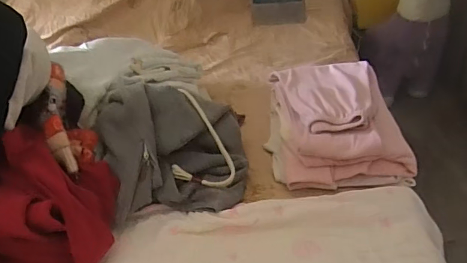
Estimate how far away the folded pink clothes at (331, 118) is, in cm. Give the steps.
Endpoints: (264, 147), (410, 147)
Physical span ≈ 29.1 cm
Span in pixels = 410 − 264 = 146 px
Focal length ≈ 440 px
Distance from the camera = focal length × physical span / span in pixels = 440 × 29.1 / 146 = 87.7 cm
